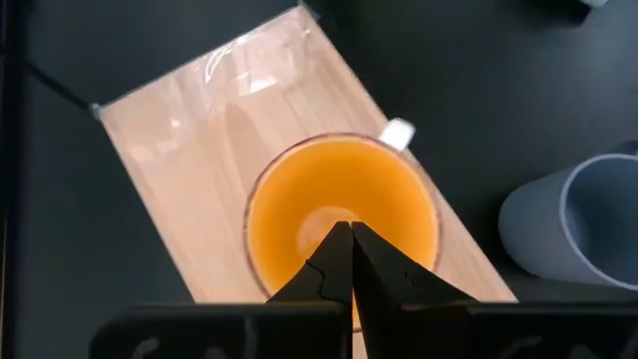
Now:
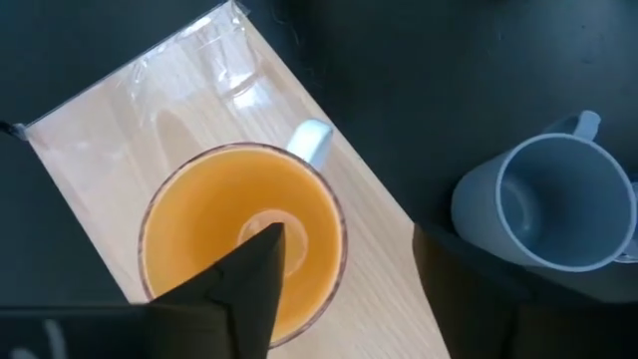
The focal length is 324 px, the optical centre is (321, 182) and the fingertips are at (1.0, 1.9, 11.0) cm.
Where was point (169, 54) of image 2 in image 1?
[240, 50]
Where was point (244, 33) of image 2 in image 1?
[312, 36]
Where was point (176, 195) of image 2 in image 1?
[278, 177]
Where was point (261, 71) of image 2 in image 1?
[325, 72]
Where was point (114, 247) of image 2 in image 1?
[176, 233]
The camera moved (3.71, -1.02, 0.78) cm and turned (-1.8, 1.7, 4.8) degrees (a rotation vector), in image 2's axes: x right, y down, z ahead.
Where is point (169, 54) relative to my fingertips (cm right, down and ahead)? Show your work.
In image 1: (240, 50)
Lens distortion: small
Without the rotation = (240, 50) rotated by (1.8, -1.7, -4.8) degrees = (217, 45)
Disparity in x = 217 - 169 = 48 px
Pixels from centre = 217 - 321 = -104 px
Depth = (focal length * move right - pixels from centre * move ahead) / disparity = (324 * 3.71 - (-104) * 0.78) / 48 = (1202.04 - (-81.12)) / 48 = 1283.16 / 48 = 26.7 cm
Right of the camera ≈ -12.6 cm
Down from the camera ≈ -10.7 cm
Offset = (right, down, depth) - fingertips = (-12.6, -10.7, 26.7) - (1.0, 1.9, 11.0) = (-13.6, -12.6, 15.7) cm
Between the fingers? no
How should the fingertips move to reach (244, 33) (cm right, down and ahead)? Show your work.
In image 1: (312, 36)
Lens distortion: small
Without the rotation = (312, 36) rotated by (1.8, -1.7, -4.8) degrees = (289, 25)
Disparity in x = 289 - 244 = 45 px
Pixels from centre = 289 - 321 = -32 px
Depth = (focal length * move right - pixels from centre * move ahead) / disparity = (324 * 3.71 - (-32) * 0.78) / 45 = (1202.04 - (-24.96)) / 45 = 1227 / 45 = 27.3 cm
Right of the camera ≈ -6.5 cm
Down from the camera ≈ -12.7 cm
Offset = (right, down, depth) - fingertips = (-6.5, -12.7, 27.3) - (1.0, 1.9, 11.0) = (-7.5, -14.6, 16.3) cm
Between the fingers? no
